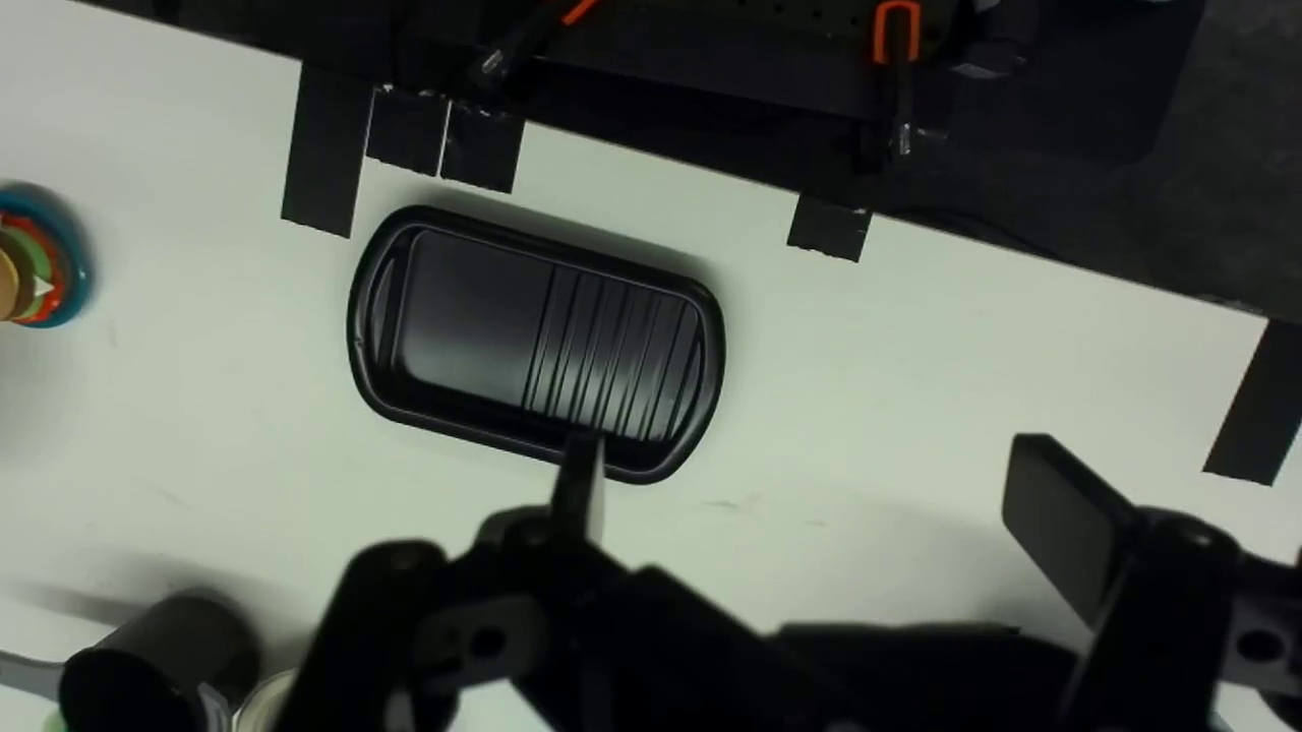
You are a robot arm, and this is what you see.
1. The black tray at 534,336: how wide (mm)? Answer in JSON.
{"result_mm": 151}
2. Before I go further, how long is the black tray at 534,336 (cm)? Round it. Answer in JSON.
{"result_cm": 26}
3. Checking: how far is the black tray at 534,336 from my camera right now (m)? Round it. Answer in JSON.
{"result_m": 0.53}
